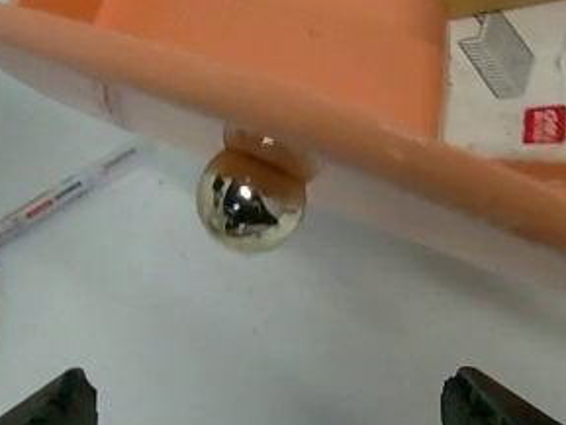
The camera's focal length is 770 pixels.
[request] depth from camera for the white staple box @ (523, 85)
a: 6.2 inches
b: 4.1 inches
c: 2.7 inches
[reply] a
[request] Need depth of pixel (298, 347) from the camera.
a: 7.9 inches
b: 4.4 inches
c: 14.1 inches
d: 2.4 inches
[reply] c
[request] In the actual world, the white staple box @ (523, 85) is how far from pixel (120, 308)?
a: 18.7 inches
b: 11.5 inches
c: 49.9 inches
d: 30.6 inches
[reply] b
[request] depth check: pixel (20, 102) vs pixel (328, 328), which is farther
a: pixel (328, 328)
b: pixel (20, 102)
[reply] b
